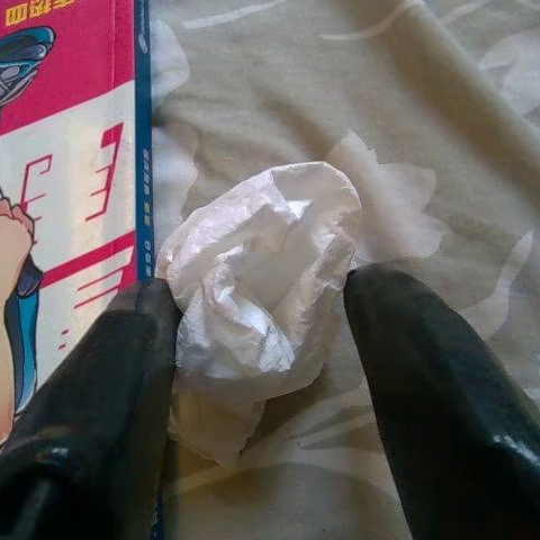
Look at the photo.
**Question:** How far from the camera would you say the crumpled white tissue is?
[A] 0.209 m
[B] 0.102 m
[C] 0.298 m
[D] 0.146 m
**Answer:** B

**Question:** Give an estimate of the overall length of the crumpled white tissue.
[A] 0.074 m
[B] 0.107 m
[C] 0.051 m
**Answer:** A

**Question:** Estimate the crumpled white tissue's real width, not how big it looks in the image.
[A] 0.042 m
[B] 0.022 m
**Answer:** A

